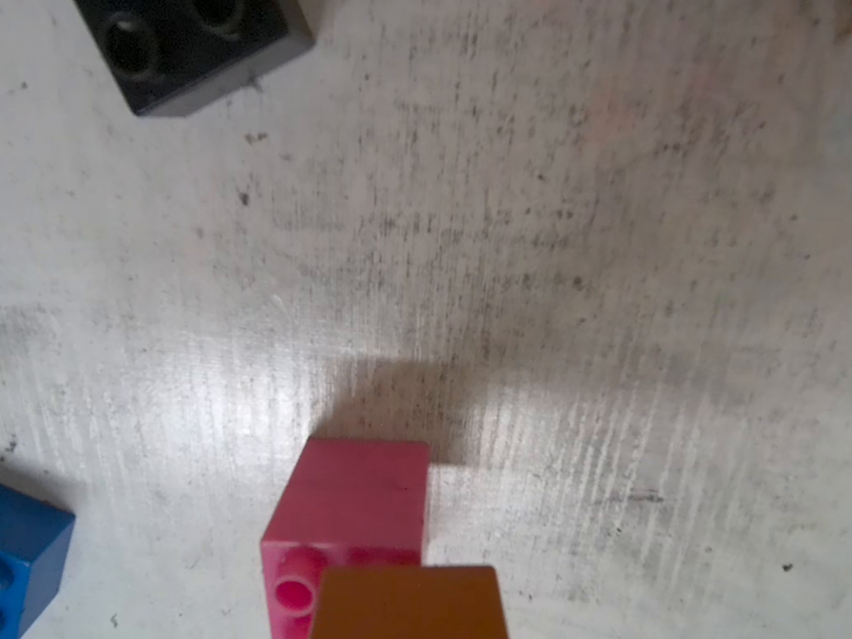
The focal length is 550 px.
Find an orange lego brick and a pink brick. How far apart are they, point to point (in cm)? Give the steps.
Orange lego brick: at (409, 617), depth ≈ 9.6 cm
Pink brick: at (349, 522), depth ≈ 11.3 cm
Gap in the image plane ≈ 1.7 cm
Depth gap = 11.3 - 9.6 = 1.7 cm
Straight-line distance = √(gap in the image plane² + depth gap²) = √(1.7² + 1.7²) = 2.4 cm
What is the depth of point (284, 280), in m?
0.128
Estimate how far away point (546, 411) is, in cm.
13.7
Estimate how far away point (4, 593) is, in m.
0.140
